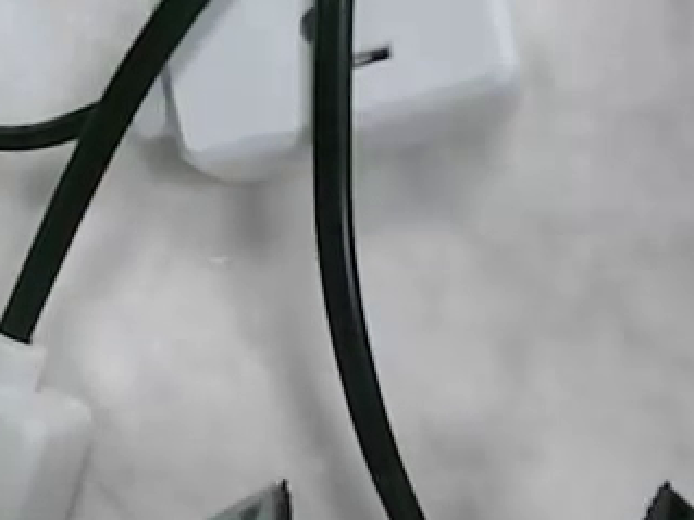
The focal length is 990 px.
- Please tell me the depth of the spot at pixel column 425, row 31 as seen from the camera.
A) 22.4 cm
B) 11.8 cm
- B)
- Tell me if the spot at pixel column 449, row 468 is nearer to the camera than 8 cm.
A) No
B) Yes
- A)
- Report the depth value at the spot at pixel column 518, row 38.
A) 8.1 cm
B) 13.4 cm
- B)
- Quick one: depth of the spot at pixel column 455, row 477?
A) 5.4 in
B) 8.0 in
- A)
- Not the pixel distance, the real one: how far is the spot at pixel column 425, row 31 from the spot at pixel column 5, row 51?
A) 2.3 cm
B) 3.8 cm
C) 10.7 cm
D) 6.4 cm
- D)
